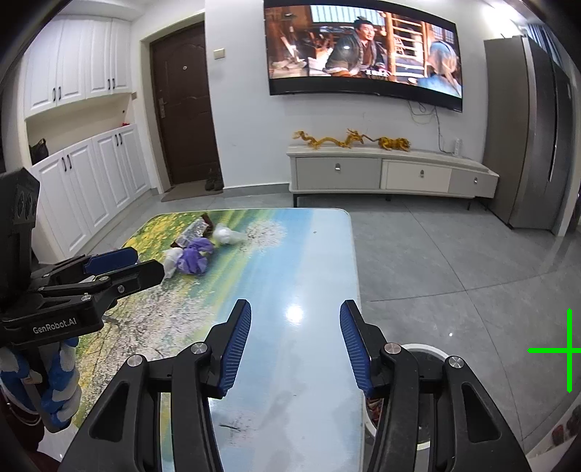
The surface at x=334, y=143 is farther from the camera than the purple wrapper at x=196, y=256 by 45in.
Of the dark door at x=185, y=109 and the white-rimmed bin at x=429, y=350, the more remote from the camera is the dark door.
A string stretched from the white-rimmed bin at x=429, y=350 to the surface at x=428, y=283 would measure 24in.
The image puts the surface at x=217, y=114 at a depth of 58in.
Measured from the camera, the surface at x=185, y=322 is 11in away.
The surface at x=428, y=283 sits 36in from the camera.
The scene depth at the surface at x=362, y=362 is 3in.
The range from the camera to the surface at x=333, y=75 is 47in.
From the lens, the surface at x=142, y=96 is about 63in away.
